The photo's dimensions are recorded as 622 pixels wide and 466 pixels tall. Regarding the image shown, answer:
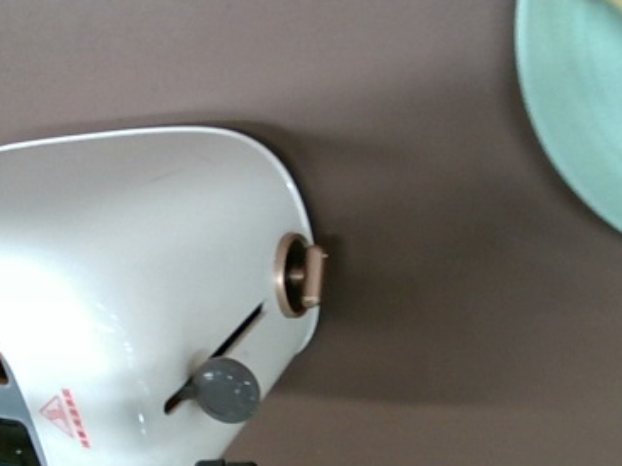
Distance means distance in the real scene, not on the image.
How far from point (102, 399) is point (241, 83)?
173mm

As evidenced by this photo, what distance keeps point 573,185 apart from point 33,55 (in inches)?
11.16

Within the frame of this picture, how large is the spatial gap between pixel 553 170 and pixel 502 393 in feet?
0.40

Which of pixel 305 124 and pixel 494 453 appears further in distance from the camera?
pixel 494 453

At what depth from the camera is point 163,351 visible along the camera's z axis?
0.22 m

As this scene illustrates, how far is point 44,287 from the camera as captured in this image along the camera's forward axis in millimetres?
205

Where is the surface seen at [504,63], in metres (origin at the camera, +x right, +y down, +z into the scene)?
(0.079, -0.070, 0.278)

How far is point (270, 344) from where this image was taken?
0.952ft

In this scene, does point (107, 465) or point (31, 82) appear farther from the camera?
point (31, 82)

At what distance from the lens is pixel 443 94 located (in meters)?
0.29

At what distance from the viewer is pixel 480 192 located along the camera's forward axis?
0.30 metres

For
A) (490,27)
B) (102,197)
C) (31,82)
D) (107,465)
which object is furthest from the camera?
(31,82)

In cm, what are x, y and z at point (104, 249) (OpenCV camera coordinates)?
(-7.1, 0.6, 22.0)

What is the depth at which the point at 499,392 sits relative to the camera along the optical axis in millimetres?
337

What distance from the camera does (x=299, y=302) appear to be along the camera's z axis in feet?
1.00

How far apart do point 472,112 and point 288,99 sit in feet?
0.28

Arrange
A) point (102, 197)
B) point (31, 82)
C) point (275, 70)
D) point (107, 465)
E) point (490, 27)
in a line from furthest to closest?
point (31, 82)
point (275, 70)
point (490, 27)
point (102, 197)
point (107, 465)

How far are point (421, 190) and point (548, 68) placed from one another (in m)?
0.08

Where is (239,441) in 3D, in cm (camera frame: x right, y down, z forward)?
(-4.6, 13.6, 41.6)

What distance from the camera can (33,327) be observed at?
20.4 centimetres

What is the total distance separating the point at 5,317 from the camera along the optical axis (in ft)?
0.68

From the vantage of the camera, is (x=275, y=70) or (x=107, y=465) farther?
(x=275, y=70)

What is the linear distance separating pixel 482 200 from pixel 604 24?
3.39 inches
